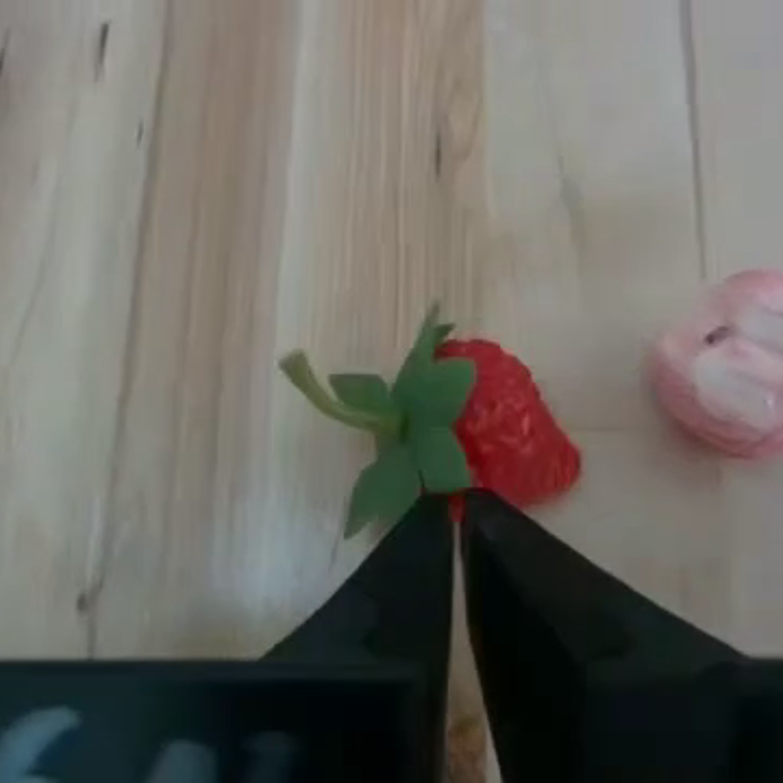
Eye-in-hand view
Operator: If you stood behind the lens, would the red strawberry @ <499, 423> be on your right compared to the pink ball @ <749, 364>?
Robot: no
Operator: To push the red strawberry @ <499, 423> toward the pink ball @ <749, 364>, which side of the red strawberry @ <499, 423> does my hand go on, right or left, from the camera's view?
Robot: left
